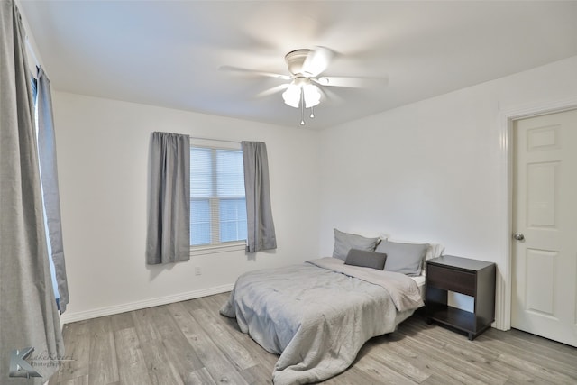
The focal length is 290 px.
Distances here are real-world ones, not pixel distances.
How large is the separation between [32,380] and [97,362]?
4.68 ft

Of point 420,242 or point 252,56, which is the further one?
point 420,242

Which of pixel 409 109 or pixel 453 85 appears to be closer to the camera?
pixel 453 85

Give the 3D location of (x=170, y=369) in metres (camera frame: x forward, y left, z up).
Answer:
(2.26, 0.92, -1.38)

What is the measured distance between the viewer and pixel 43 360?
4.33 feet

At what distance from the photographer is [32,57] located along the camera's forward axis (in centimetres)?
202

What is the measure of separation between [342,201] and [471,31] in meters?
2.94

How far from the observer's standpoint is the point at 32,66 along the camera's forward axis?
6.78ft

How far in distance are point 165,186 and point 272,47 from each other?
7.28ft

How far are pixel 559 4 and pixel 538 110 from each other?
1150 mm

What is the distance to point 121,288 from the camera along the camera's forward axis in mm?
3395

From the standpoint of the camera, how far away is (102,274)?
3.30 meters

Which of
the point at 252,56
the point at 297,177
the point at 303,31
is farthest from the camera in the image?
the point at 297,177

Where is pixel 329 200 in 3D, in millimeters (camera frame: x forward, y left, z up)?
(4855, -687, -136)

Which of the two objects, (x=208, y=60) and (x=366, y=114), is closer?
(x=208, y=60)

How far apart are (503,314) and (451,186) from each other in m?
1.34

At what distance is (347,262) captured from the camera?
3566 millimetres

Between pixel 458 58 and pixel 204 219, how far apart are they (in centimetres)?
335

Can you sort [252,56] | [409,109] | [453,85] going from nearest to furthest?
[252,56] < [453,85] < [409,109]

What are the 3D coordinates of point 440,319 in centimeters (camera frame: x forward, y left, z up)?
(287, -150, -126)

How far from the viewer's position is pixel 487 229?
290 centimetres

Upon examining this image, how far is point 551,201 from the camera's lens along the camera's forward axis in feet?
8.50

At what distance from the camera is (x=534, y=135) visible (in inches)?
106
